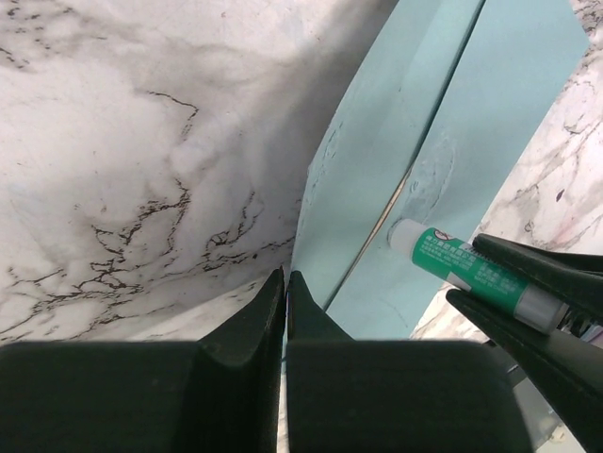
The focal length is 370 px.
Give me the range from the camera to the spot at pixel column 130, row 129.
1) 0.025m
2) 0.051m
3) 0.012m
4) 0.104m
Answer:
4
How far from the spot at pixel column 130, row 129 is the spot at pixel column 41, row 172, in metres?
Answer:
0.025m
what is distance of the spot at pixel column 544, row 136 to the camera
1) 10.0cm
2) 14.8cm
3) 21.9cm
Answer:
3
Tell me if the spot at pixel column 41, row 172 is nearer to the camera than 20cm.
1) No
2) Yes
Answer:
2
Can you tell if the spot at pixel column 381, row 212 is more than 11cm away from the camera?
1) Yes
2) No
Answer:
1
